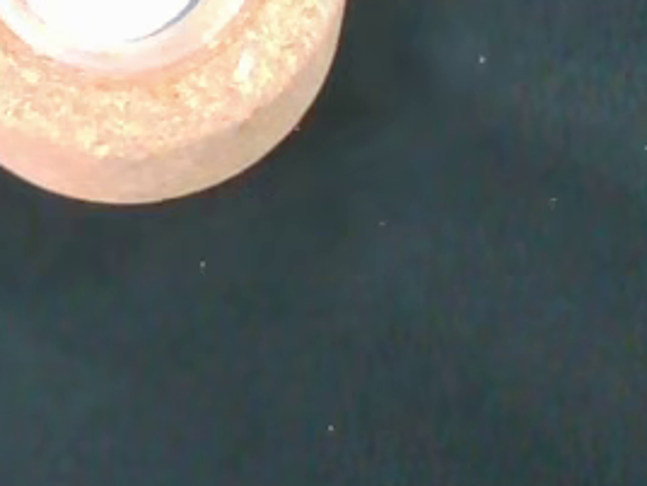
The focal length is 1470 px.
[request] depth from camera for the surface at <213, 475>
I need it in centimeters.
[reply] 25.4cm
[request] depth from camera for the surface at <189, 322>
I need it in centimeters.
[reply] 26.0cm
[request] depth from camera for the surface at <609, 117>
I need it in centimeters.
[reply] 27.5cm
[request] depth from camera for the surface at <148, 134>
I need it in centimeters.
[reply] 24.1cm
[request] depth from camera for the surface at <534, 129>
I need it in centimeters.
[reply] 27.4cm
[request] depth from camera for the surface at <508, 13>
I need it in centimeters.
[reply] 27.9cm
